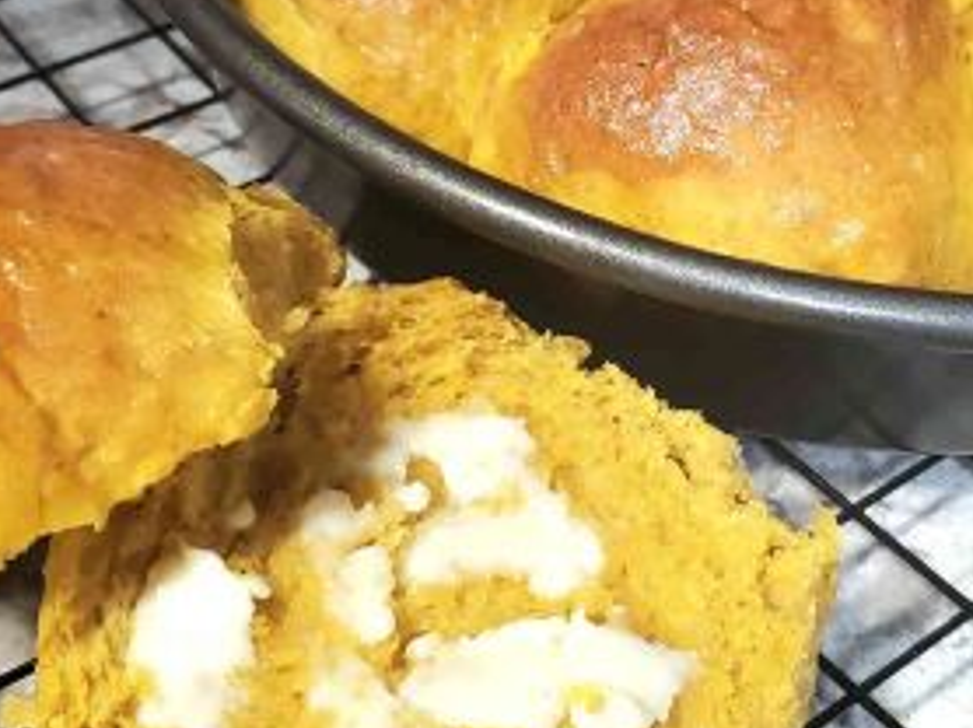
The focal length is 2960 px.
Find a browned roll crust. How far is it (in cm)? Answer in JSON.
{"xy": [764, 96], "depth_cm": 35.6}
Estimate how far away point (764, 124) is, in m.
0.35
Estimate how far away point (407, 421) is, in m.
0.34
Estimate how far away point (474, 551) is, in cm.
33.1
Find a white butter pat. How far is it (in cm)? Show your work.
Pixel: (551, 691)
Endpoints: (404, 677), (673, 701)
Span in the image = √((673 - 404)² + (701 - 677)²) = 270 px
Real span ≈ 2.9 cm
Depth = focal length · real span / span in the image = 2960 · 2.9 / 270 = 31.8 cm
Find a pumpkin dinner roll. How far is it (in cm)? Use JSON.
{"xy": [432, 659], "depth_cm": 32.1}
